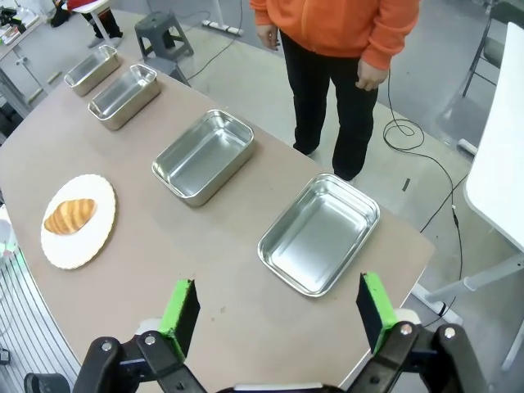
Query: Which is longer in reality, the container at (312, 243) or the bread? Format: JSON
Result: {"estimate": "container"}
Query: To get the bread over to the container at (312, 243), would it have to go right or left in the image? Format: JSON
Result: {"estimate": "right"}
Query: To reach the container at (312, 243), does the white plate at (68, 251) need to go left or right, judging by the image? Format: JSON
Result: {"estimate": "right"}
